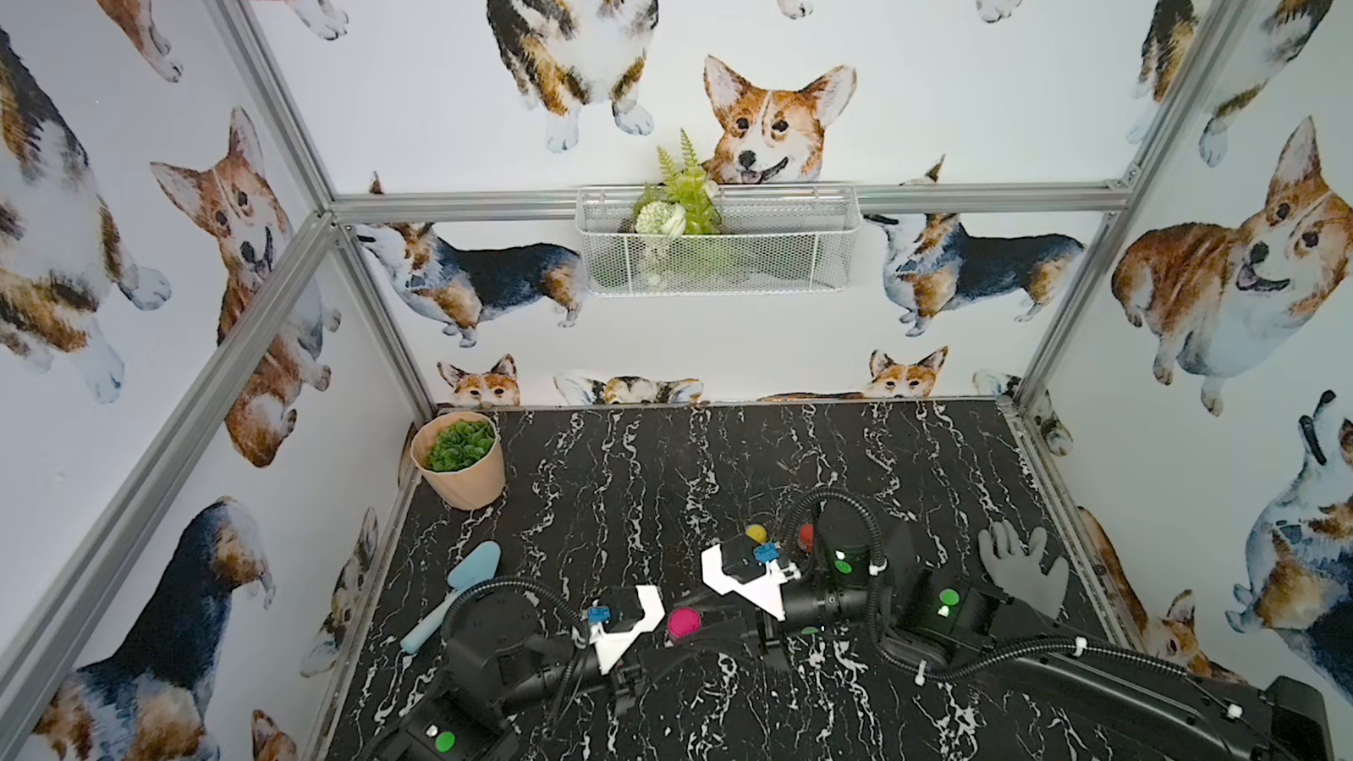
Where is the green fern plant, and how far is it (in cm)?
(682, 203), 83.9 cm
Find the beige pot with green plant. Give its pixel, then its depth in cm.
(456, 453), 101.7 cm
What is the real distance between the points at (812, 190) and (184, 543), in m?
0.907
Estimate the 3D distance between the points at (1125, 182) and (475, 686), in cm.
109.0
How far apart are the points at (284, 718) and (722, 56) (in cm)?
102.6
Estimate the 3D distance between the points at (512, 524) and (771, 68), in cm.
78.8
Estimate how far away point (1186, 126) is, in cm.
85.1
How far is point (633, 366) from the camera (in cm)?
123.5
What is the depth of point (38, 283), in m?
0.526
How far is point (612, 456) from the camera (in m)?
1.163
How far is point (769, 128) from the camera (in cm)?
89.6
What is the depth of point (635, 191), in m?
0.897
